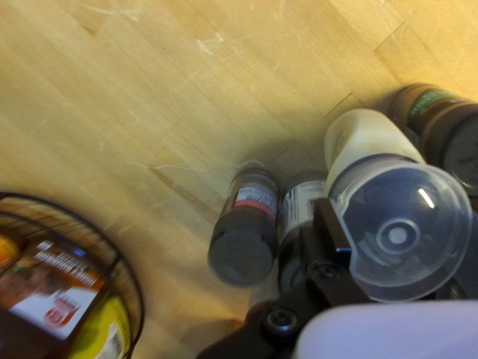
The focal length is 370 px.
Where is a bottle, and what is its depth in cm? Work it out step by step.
Location: (242, 251)
Endpoints: (217, 221), (276, 233)
Size in the image = √((276 - 217)² + (233 - 221)²) = 60 px
Physical size ≈ 3.8 cm
Depth = focal length × physical size / size in the image = 370 × 3.8 / 60 = 23.4 cm
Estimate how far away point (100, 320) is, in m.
0.330
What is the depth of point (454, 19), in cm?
25.7
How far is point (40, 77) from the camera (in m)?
0.308
